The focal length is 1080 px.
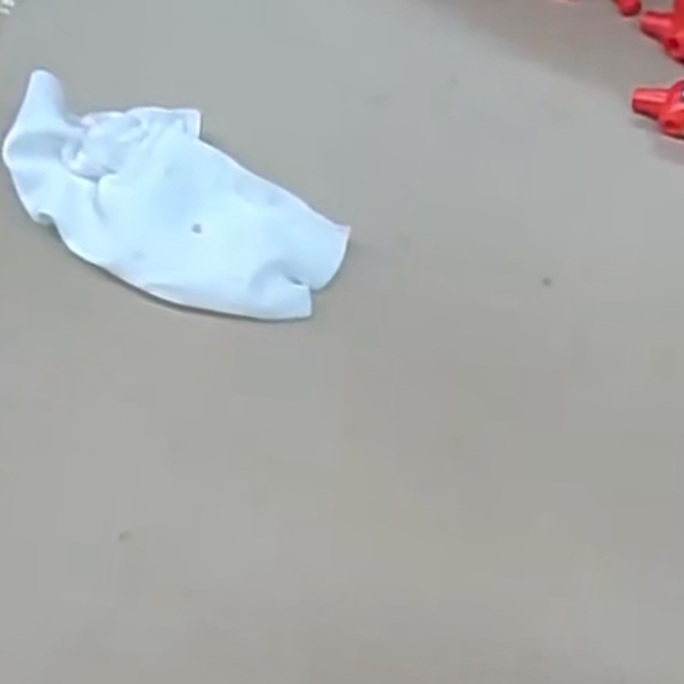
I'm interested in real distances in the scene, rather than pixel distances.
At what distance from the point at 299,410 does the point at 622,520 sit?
9.6cm

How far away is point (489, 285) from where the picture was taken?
325 mm

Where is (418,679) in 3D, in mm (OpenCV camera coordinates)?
(20, 90, 279)

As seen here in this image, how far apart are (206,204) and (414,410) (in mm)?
85

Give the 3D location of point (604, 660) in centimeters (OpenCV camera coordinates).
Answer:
(7.0, 8.4, 27.6)

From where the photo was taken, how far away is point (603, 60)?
35.9 centimetres

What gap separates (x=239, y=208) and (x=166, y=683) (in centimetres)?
13.8

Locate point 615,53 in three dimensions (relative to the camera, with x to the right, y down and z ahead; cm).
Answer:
(8.9, -9.2, 36.0)

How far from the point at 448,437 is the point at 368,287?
0.171ft

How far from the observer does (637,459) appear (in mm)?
298

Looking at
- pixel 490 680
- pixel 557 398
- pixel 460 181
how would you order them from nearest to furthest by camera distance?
pixel 490 680
pixel 557 398
pixel 460 181

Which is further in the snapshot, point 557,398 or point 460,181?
point 460,181

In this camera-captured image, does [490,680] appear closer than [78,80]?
Yes

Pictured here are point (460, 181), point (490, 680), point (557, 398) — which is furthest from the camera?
point (460, 181)

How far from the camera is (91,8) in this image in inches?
14.75

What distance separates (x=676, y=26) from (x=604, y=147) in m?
0.046

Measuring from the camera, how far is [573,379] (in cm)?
31.0

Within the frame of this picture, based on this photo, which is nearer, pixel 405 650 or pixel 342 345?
pixel 405 650

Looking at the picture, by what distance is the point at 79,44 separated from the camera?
1.196 feet

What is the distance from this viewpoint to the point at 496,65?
36.1 cm

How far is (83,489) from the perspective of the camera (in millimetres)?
304

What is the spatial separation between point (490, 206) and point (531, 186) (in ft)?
0.048

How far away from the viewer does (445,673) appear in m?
0.279
